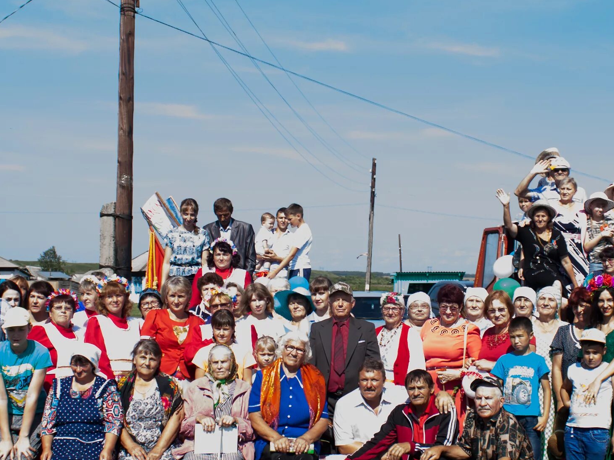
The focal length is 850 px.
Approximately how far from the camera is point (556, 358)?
6.38m

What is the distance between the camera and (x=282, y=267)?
9.18 metres

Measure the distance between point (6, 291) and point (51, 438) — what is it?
69.8 inches

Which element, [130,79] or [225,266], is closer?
[225,266]

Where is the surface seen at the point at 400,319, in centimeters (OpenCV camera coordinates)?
(80, 77, 720)

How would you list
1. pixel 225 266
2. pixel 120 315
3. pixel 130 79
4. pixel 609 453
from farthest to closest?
pixel 130 79 → pixel 225 266 → pixel 120 315 → pixel 609 453

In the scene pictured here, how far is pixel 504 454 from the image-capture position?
19.4 feet

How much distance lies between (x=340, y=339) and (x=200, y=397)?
3.94 ft

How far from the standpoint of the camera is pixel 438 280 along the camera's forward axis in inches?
509

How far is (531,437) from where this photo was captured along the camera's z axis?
247 inches

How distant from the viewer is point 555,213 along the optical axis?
313 inches

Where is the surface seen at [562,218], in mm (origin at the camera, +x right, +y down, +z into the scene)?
(2434, -110, 7966)

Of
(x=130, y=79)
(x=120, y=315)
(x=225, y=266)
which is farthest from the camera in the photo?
(x=130, y=79)

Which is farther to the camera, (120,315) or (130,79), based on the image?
(130,79)

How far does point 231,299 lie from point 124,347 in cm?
111

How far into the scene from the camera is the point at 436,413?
6.48 metres

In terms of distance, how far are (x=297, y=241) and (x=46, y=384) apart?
3.28 m

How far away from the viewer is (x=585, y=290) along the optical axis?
252 inches

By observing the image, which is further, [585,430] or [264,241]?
[264,241]

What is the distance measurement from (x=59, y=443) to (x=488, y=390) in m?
3.14

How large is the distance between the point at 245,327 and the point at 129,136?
4.29 metres

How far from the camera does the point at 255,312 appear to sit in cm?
746

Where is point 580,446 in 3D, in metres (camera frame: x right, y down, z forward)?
(1.99, 1.57, 6.03)
